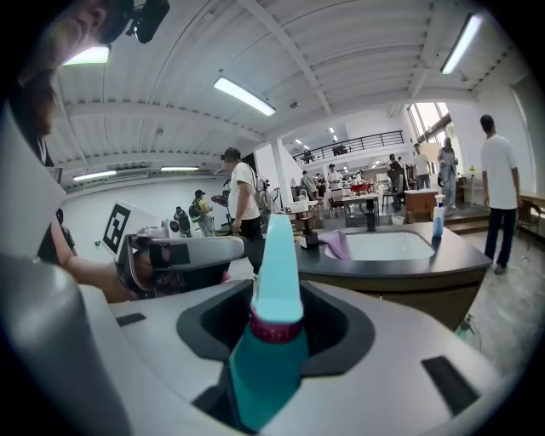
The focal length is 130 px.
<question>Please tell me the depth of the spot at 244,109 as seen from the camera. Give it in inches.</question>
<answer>About 80.2 in from the camera.</answer>
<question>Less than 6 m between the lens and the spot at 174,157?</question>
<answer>Yep</answer>
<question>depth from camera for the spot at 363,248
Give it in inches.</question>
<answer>Roughly 23.5 in.</answer>
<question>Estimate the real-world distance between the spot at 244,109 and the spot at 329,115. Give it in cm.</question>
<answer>approx 179.2 cm</answer>
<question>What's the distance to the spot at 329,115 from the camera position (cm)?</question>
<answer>The depth is 226.4 cm.</answer>
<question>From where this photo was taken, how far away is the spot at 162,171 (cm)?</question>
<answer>Its depth is about 355.0 cm.</answer>
